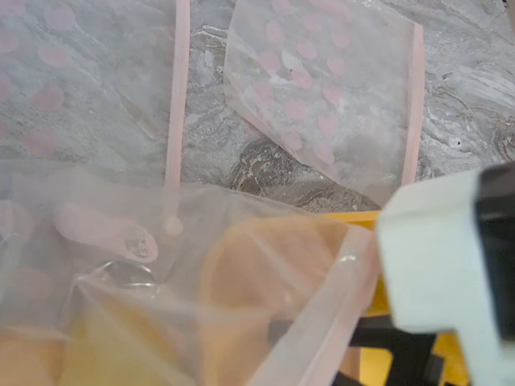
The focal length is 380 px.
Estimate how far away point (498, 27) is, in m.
0.560
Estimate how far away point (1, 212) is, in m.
0.280
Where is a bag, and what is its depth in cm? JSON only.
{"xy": [325, 64], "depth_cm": 42.2}
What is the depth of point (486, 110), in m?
0.504
